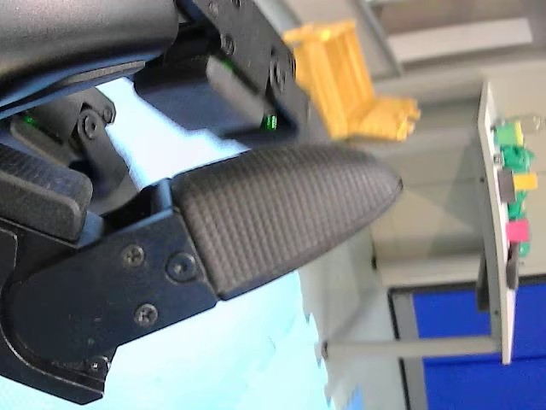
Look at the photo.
depth of point <404, 377> (meters):
3.0
point <462, 53> distance from lens (meters):
2.1
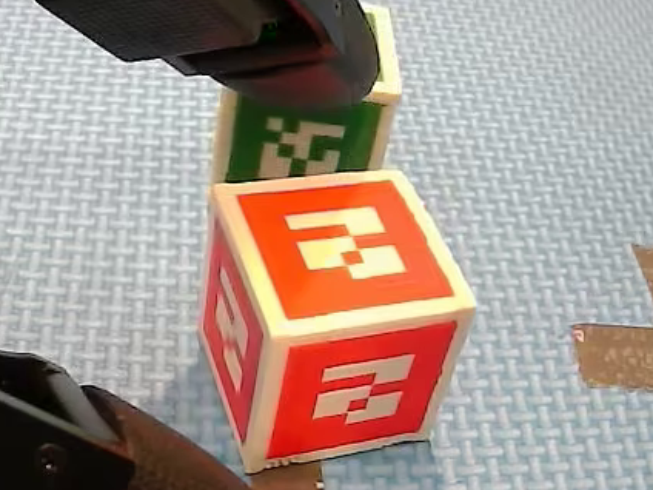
depth of point <606, 319> (meters):
0.2
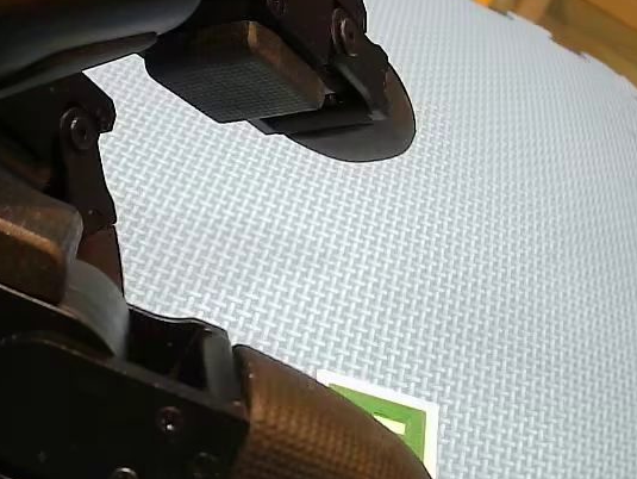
depth of point <599, 420> (meters):
0.3
